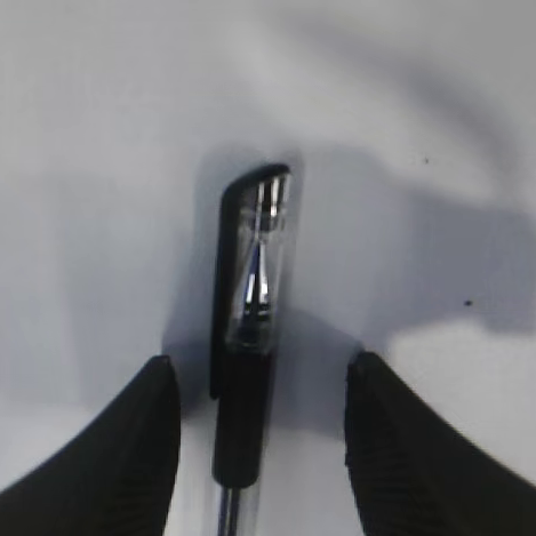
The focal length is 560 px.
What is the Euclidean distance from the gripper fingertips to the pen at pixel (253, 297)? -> 0.7 inches
